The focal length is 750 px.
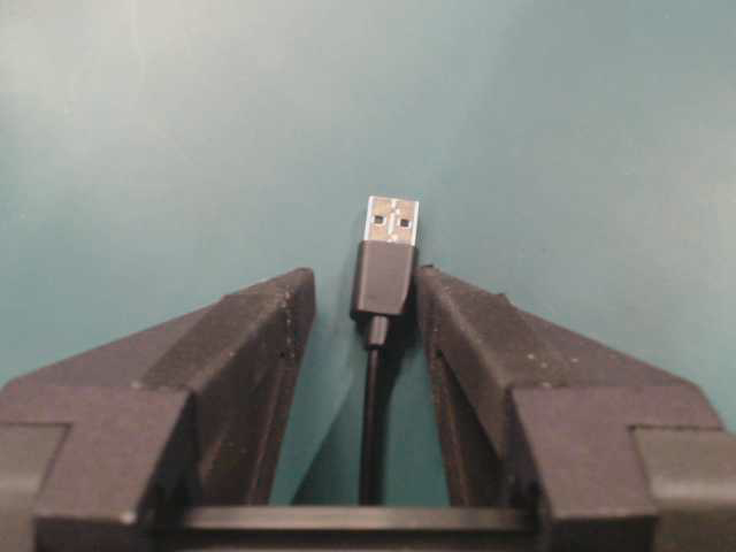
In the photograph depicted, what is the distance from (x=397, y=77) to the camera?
0.159 metres

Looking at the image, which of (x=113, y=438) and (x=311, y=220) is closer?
(x=113, y=438)

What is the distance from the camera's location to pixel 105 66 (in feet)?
0.529

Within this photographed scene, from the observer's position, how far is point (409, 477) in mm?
138

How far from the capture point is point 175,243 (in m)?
0.150

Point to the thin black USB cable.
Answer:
(386, 276)

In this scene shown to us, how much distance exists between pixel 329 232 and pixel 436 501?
57 millimetres

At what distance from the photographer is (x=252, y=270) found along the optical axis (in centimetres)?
15.0

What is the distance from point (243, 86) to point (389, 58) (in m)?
0.032

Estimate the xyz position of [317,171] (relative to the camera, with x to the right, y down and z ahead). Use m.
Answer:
(-0.010, -0.024, 0.156)

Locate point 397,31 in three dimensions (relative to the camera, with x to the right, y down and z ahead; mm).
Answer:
(7, -55, 161)

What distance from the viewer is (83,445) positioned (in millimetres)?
71

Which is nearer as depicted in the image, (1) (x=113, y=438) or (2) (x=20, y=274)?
(1) (x=113, y=438)

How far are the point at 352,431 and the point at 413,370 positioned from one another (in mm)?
19

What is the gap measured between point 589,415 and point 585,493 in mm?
12

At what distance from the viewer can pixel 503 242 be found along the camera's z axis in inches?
5.94

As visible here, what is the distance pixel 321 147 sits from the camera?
0.157 m
